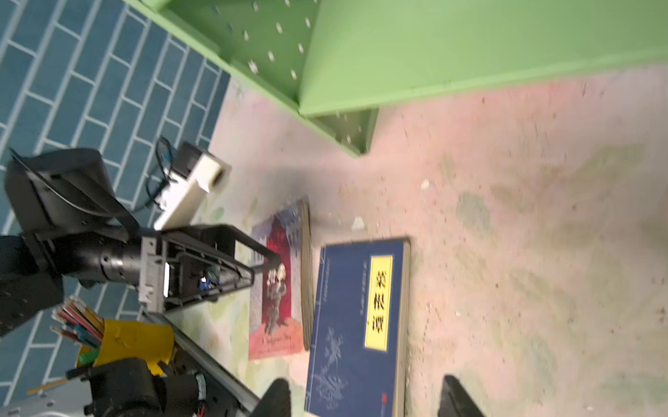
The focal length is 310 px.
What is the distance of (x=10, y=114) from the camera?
22.70 inches

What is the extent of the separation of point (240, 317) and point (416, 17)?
454 mm

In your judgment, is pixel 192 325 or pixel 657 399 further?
pixel 192 325

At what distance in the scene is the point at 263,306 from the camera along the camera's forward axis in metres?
0.476

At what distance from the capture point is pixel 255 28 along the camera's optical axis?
31.3 centimetres

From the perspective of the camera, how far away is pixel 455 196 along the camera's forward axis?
334 millimetres

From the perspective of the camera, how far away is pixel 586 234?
0.817ft

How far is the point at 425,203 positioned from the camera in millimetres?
355

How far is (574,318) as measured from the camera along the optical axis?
0.240m

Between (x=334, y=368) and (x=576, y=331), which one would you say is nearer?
(x=576, y=331)

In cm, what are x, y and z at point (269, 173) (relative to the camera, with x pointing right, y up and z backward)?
(-11.0, 5.5, -56.8)

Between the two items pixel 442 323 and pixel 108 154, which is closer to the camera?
pixel 442 323

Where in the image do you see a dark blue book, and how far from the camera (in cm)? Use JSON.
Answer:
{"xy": [359, 337], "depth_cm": 35.3}

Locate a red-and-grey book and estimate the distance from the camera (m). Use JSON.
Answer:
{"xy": [279, 288], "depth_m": 0.462}

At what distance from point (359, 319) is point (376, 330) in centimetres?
2.6

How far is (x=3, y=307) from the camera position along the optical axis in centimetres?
27.9

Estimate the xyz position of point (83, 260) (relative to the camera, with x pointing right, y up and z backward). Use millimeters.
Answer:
(-234, -46, -318)

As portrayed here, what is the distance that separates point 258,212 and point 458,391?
0.503m

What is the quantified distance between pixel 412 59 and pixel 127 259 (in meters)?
0.306
